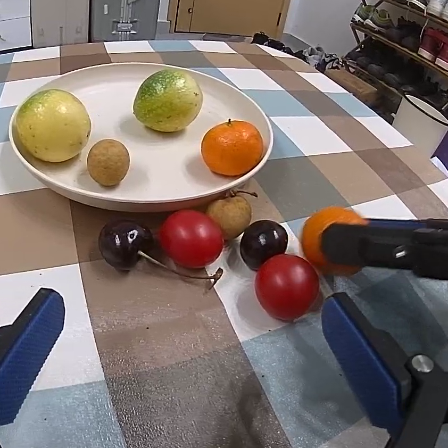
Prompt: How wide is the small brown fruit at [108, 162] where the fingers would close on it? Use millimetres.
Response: 27 mm.

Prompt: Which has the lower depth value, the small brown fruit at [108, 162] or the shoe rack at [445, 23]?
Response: The small brown fruit.

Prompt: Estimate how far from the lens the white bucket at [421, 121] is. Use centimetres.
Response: 98.1 cm.

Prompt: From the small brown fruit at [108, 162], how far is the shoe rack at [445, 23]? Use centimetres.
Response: 150.4 cm.

